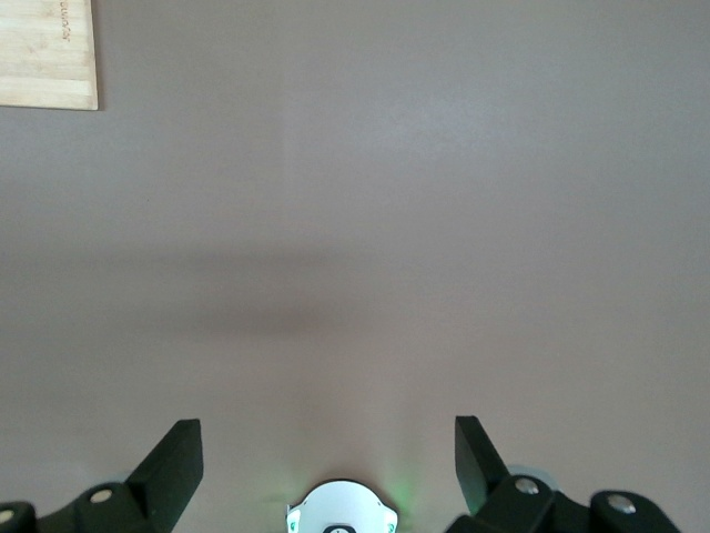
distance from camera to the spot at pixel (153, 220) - 63.3 cm.
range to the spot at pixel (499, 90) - 59.2 cm.
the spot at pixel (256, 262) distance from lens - 64.5 cm.
